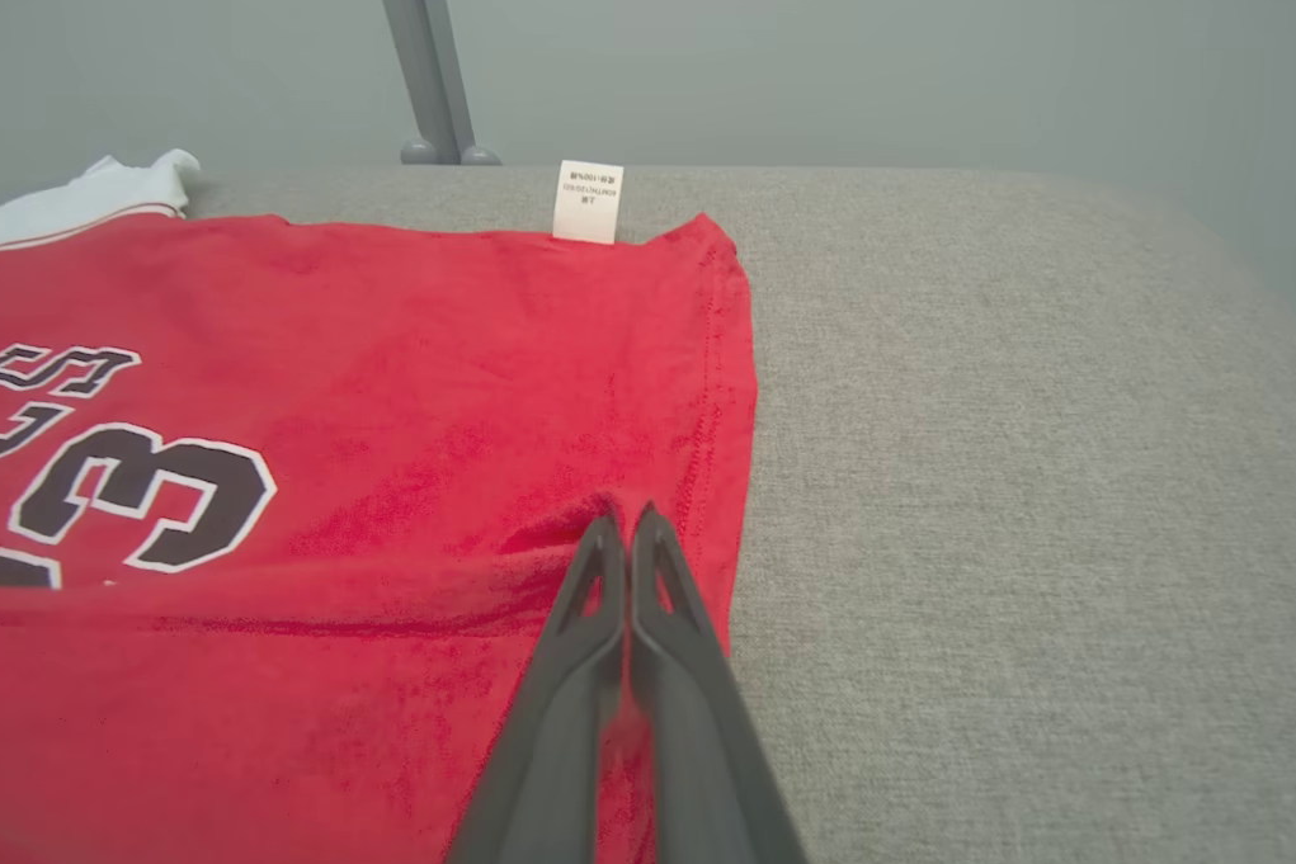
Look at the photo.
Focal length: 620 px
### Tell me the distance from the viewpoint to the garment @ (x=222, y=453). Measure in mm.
186 millimetres

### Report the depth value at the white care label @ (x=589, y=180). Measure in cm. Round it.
24 centimetres

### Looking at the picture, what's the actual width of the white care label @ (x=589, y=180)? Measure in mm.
24 millimetres

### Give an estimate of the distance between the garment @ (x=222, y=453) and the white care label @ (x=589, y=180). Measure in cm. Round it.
16 centimetres

